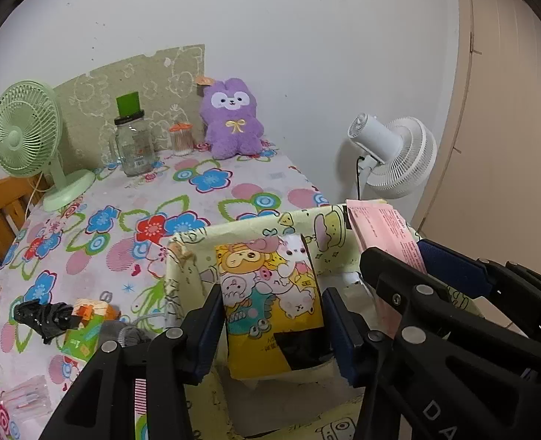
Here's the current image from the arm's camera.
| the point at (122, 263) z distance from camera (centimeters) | 25 |
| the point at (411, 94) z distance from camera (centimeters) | 69 |
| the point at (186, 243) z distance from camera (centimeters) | 16 |
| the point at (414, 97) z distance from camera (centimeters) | 71 |
